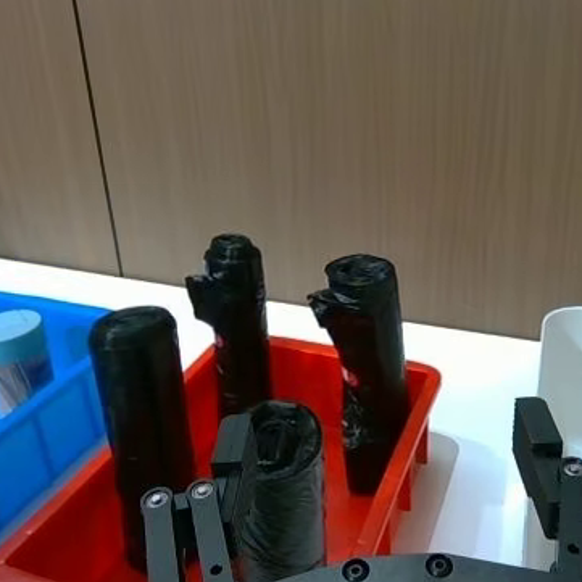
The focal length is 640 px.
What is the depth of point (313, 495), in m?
0.246
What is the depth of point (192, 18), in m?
0.617
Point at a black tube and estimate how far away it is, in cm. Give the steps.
Pixel: (134, 342)
Edge pixels: (109, 443), (189, 431)
Size in the image = √((189 − 109)² + (443 − 431)²) = 81 px
Actual size ≈ 4.2 cm
Distance = focal length × actual size / size in the image = 640 × 4.2 / 81 = 33.2 cm
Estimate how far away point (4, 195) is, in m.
0.774
